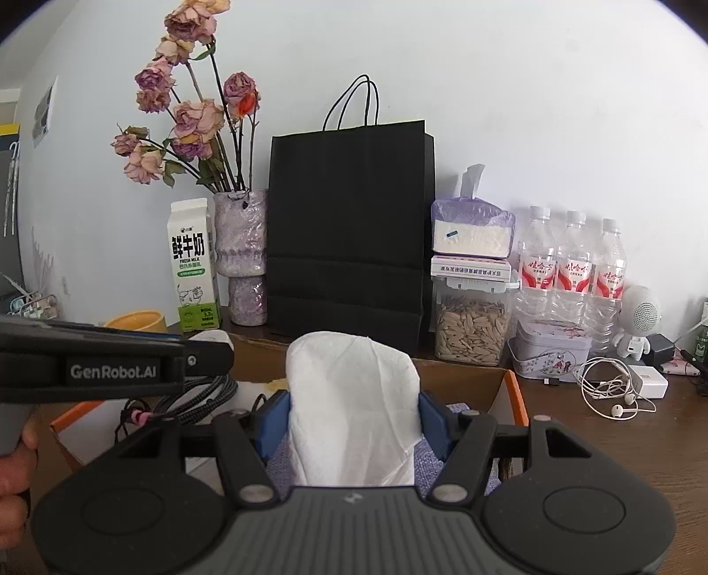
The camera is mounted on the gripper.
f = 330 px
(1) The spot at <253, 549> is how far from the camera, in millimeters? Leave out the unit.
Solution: 40
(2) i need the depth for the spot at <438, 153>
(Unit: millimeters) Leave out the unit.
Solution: 474
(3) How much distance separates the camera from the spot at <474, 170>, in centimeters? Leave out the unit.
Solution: 37.0
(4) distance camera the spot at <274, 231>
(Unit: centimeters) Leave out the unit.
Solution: 50.3
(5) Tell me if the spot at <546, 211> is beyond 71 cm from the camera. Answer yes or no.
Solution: No
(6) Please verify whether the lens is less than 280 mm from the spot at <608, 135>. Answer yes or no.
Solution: No
